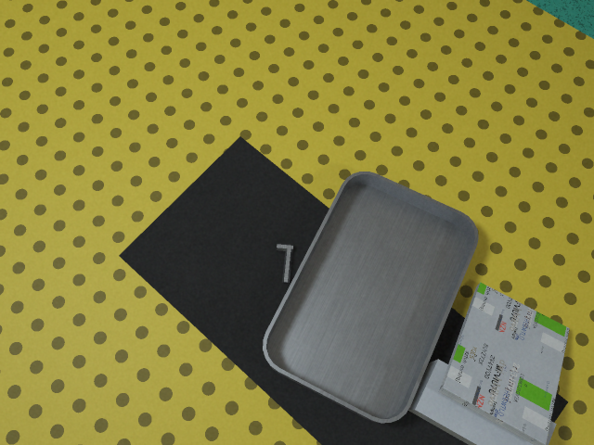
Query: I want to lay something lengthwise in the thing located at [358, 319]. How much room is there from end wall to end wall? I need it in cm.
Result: 24.5
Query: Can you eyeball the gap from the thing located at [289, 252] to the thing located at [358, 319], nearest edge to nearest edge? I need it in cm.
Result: 0.5
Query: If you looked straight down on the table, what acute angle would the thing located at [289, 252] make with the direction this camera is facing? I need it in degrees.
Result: 5
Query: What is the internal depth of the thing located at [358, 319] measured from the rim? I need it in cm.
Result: 3.2
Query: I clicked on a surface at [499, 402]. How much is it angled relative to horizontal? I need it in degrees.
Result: 21
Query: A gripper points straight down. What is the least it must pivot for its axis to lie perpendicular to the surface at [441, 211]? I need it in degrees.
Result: 89
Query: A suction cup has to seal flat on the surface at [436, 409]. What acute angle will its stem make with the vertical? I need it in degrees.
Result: 0
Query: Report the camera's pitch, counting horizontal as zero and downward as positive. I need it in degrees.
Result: 71
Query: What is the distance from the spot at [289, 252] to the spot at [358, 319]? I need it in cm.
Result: 11.1
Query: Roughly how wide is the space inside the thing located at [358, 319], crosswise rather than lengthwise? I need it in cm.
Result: 16.0
